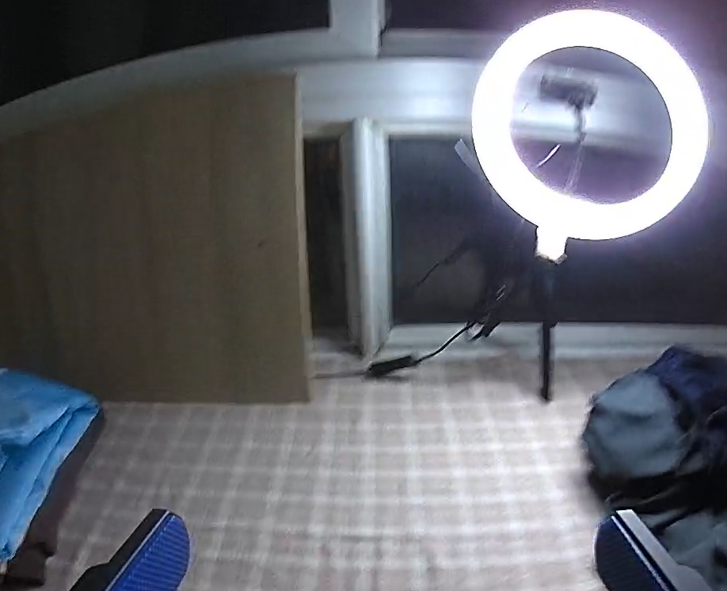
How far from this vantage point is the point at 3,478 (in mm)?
354

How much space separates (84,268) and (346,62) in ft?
1.451

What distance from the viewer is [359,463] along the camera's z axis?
49.8 centimetres

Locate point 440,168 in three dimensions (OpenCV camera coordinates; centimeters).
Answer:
(10.4, -17.8, 65.3)

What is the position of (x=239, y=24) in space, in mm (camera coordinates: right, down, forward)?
(-163, -363, 555)

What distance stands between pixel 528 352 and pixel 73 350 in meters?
0.687

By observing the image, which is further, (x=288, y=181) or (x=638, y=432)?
(x=288, y=181)

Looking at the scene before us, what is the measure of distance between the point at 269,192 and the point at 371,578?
436mm

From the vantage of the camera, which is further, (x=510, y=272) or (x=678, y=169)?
(x=510, y=272)

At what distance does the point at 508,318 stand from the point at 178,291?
484 mm

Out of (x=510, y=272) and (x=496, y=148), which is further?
(x=510, y=272)

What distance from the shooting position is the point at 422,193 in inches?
26.43

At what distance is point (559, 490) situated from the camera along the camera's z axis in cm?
43.3

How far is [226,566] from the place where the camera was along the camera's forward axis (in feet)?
1.236

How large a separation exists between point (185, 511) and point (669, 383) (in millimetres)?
541

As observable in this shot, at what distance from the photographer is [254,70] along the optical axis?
0.566 m

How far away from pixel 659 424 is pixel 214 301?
1.787 feet

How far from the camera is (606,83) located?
0.526m

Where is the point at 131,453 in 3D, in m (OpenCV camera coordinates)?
(-0.291, 0.185, 0.529)

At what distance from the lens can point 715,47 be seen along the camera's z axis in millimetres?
543

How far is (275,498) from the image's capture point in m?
0.456
